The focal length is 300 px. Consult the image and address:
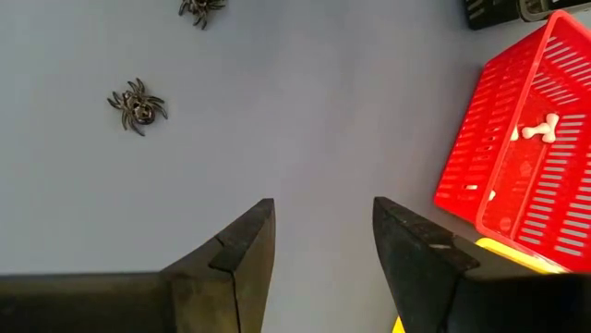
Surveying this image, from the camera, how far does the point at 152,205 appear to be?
0.606 ft

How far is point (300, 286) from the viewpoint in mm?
208

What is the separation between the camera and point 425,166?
23.2cm

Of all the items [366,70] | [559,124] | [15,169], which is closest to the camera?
[15,169]

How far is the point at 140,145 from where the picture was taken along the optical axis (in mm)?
183

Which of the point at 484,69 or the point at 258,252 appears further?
the point at 484,69

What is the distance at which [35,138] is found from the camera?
0.555 feet

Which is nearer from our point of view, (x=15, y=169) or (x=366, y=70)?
(x=15, y=169)

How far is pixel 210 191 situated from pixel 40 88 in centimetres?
11.2

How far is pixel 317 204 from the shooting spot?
0.211m

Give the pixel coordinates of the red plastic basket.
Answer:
(517,139)

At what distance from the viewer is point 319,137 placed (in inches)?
8.31

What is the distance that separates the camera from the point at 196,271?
58 millimetres

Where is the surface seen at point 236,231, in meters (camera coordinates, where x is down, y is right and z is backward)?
(0.017, -0.015, -0.077)

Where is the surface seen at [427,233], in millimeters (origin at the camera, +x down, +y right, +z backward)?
(17, 34, -76)

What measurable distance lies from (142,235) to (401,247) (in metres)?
0.160

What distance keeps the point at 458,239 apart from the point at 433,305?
0.056ft

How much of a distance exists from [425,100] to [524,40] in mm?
73
